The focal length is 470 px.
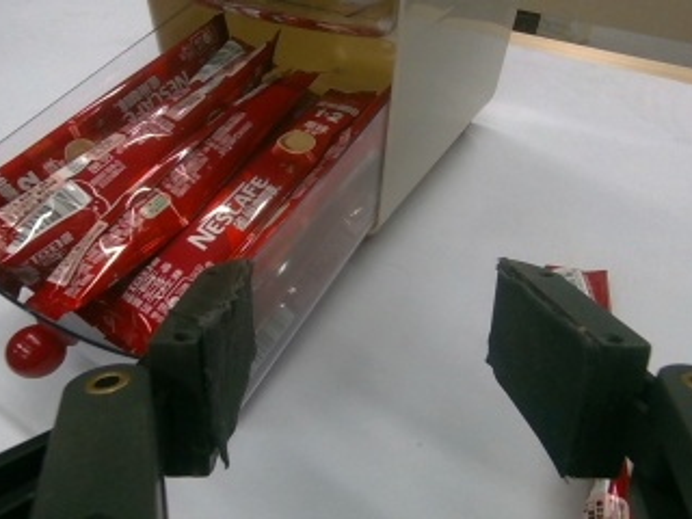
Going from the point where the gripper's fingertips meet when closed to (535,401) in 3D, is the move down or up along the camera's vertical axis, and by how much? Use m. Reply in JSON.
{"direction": "down", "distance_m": 0.019}

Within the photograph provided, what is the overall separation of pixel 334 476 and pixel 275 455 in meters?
0.021

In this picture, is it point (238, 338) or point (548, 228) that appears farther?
point (548, 228)

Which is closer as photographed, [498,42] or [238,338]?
[238,338]

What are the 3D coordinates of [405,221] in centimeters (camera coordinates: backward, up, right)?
(-24.7, 2.0, 3.1)

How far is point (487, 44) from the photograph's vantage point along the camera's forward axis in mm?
245

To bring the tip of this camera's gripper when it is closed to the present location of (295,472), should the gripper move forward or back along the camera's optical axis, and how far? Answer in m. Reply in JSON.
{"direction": "forward", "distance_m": 0.045}

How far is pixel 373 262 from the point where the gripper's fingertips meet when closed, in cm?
11.3

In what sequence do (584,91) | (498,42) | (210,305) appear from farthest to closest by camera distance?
(584,91)
(498,42)
(210,305)

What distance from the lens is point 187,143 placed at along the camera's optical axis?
17.9 centimetres

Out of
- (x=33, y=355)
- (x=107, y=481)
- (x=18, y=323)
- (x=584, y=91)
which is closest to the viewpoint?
(x=107, y=481)

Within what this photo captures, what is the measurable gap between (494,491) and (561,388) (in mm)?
98

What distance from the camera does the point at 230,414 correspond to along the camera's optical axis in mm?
82

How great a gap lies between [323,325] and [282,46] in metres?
0.129

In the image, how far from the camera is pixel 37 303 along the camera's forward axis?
14.5 cm

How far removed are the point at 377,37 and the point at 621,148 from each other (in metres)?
0.224

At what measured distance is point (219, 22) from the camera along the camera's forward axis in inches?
8.91

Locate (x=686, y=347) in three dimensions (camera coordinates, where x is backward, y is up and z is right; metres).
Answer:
(-0.200, -0.037, 0.142)

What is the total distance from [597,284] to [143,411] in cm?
19.8

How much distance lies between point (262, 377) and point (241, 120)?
10.1cm

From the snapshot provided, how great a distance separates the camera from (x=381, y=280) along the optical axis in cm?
21.9

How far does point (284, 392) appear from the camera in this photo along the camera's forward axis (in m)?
0.177

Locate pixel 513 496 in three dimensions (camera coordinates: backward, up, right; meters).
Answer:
(-0.155, -0.078, 0.055)

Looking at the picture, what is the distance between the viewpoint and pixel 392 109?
170mm

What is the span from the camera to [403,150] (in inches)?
7.78

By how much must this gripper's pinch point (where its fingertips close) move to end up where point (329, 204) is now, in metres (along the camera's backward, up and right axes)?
(-0.049, 0.025, -0.011)
